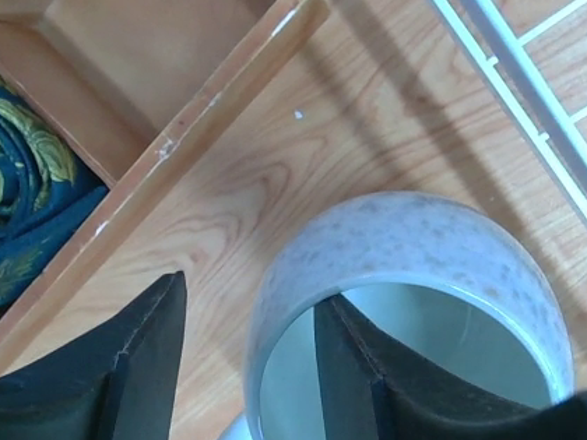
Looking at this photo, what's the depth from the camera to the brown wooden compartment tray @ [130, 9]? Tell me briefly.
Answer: Its depth is about 20.9cm.
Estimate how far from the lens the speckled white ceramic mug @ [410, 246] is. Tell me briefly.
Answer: Roughly 14.1cm.
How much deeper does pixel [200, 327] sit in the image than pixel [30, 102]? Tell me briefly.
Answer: 6.2cm farther.
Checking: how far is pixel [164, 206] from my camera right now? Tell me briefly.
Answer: Close to 22.8cm.
